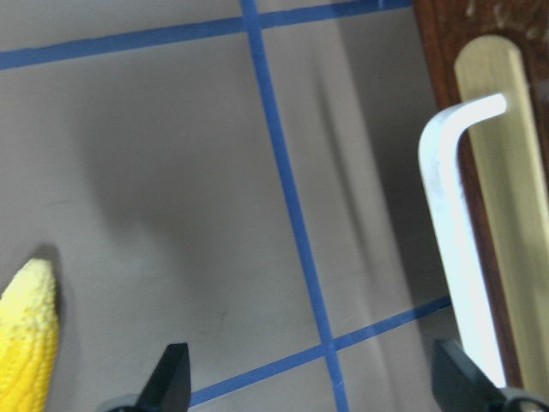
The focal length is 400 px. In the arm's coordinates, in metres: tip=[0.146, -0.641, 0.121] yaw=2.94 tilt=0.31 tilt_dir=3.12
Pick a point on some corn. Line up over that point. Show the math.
Corn: at (29, 325)
Going straight down, the gripper lands at: (242, 280)
Error right in the picture ≈ -0.123 m
Error up in the picture ≈ -0.006 m
Picture right, in the arm's axes = (cos(yaw), sin(yaw)) = (cos(2.94), sin(2.94)) = (-0.980, 0.200)
Picture up, in the arm's axes = (-sin(yaw), cos(yaw)) = (-0.200, -0.980)
Move = error right * picture right + error up * picture up = -0.123 * (-0.980, 0.200) + (-0.006) * (-0.200, -0.980) = (0.122, -0.019) m
New position = tip + move = (0.146, -0.641) + (0.122, -0.019) = (0.268, -0.660) m
Distance to move = sqrt(0.122^2 + (-0.019)^2) = 0.123 m
Lined up before the move (within 0.02 m)? 0.123 >= 0.02, so no
